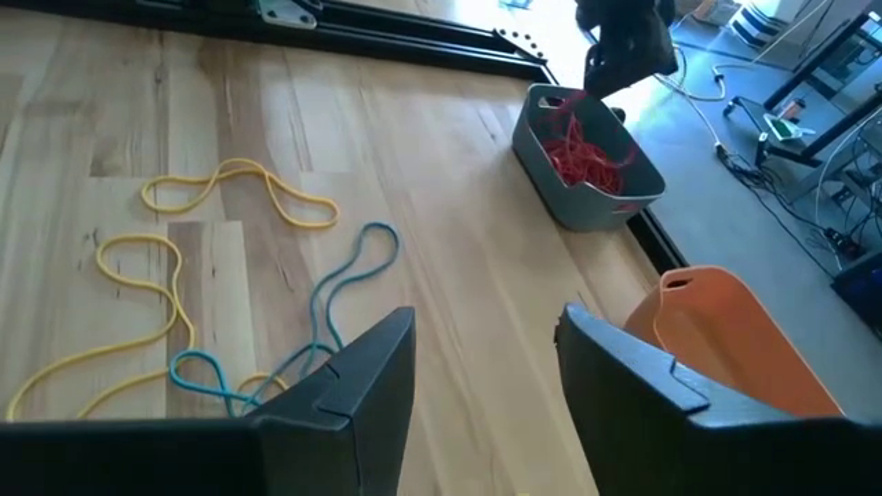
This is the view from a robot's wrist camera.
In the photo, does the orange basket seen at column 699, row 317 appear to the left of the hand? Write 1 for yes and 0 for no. 0
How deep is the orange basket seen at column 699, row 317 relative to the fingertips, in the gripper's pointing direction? Around 247 millimeters forward.
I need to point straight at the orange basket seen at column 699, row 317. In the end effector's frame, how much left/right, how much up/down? Shift 207 millimeters right and 138 millimeters down.
